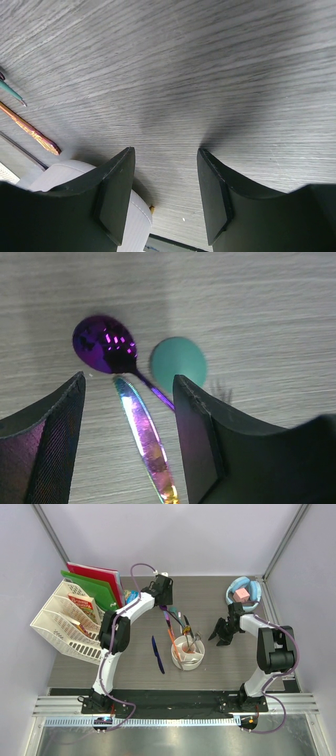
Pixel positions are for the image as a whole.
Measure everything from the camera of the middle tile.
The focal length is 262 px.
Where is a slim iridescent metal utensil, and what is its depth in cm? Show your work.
Location: (147, 434)
Opposite edges: (136, 444), (158, 436)
Span in pixels = √((158 − 136)² + (444 − 436)²) = 23 px
Physical span ≈ 1.9 cm
Distance from the camera = focal length × physical span ÷ span in pixels = 262 × 1.9 ÷ 23 = 21.6 cm
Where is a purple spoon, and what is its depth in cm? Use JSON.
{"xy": [103, 344], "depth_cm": 18.4}
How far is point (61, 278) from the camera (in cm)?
19.1
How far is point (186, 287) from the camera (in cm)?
20.3
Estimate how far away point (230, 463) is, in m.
0.066
